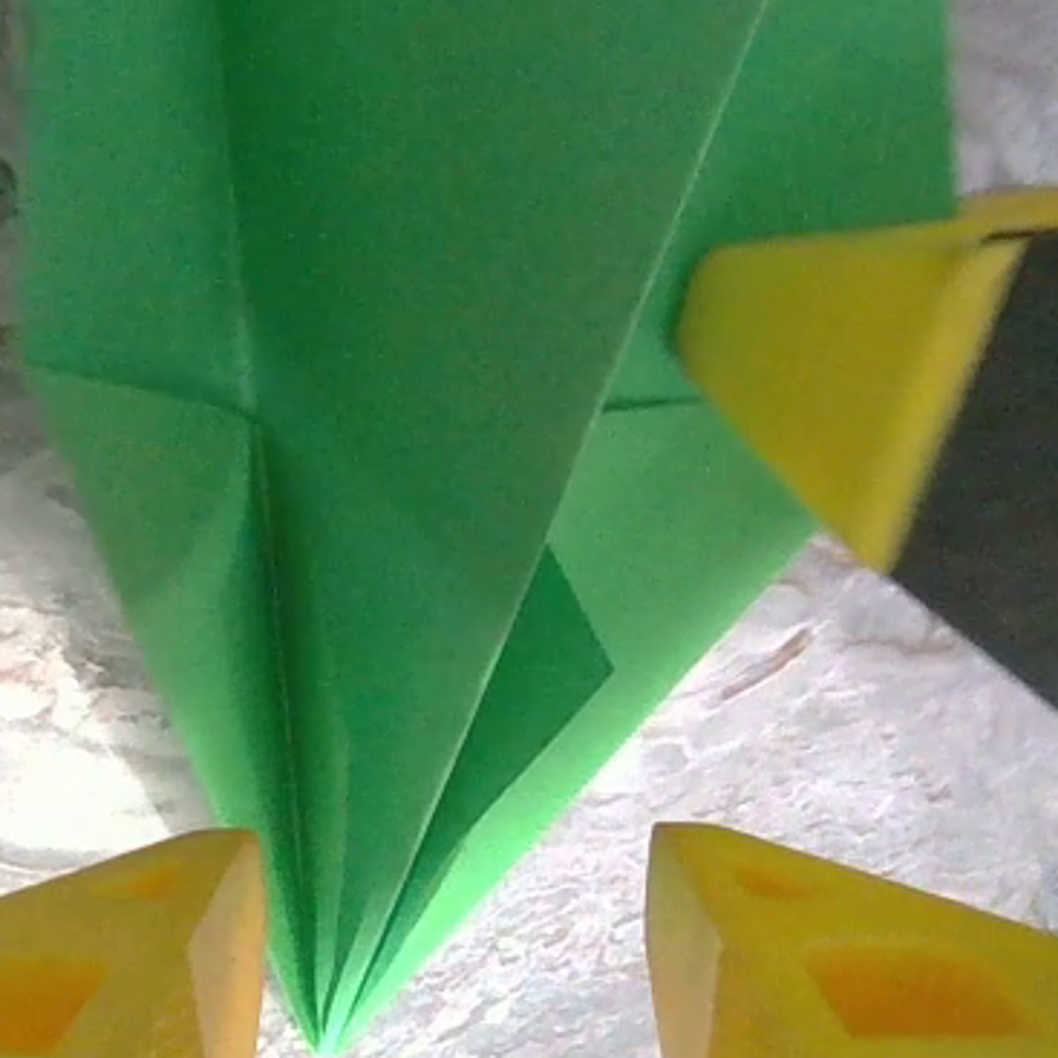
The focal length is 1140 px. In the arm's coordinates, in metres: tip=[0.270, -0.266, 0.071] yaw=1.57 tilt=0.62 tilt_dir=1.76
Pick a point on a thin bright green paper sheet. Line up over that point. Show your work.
Thin bright green paper sheet: at (425, 64)
Going straight down, the gripper lands at: (242, 686)
Offset right in the picture ~ 0.012 m
Offset up in the picture ~ 0.064 m
Picture right, in the arm's axes = (cos(yaw), sin(yaw)) = (cos(1.57), sin(1.57)) = (0.001, 1.000)
Picture up, in the arm's axes = (-sin(yaw), cos(yaw)) = (-1.000, 0.001)
Move = offset right * picture right + offset up * picture up = 0.012 * (0.001, 1.000) + 0.064 * (-1.000, 0.001) = (-0.064, 0.012) m
New position = tip + move = (0.270, -0.266) + (-0.064, 0.012) = (0.206, -0.254) m
Distance to move = sqrt((-0.064)**2 + 0.012**2) = 0.065 m
Lined up before moving (within 0.02 m)? 0.065 >= 0.02, so no
